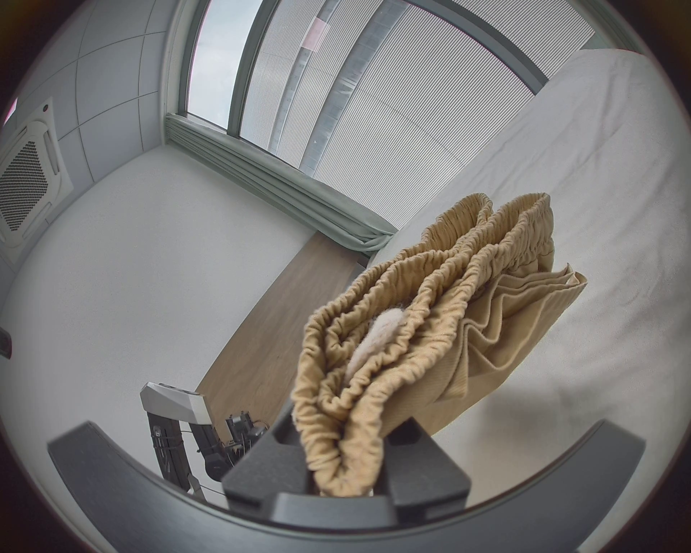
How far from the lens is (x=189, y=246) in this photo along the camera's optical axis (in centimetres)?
98.5

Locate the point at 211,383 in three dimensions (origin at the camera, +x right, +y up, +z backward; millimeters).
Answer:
(-623, -498, -678)

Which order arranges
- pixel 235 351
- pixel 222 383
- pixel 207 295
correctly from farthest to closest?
pixel 207 295
pixel 235 351
pixel 222 383

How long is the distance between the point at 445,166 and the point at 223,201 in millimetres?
1600

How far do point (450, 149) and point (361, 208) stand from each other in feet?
2.265

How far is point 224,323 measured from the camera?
0.871m

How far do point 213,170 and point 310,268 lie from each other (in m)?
1.369

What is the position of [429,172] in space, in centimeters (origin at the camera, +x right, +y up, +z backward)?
(52.3, 64.4, -100.2)

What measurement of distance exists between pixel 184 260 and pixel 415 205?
1549 mm

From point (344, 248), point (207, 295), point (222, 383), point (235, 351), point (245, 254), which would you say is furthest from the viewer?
point (344, 248)

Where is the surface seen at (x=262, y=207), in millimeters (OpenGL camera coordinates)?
(-671, 562, -1381)

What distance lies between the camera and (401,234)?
1.145 metres

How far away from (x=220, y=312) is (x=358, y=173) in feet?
3.976

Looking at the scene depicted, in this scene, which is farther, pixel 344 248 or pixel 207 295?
pixel 344 248

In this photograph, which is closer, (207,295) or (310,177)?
(207,295)

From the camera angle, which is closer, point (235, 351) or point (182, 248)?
point (235, 351)

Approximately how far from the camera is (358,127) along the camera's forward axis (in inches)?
37.77

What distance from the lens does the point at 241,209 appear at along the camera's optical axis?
1291 mm

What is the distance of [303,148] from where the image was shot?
115.5 centimetres

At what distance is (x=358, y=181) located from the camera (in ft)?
3.954

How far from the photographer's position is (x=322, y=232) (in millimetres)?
1372

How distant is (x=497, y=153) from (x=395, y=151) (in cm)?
61.1

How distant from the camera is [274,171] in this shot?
117.5 cm
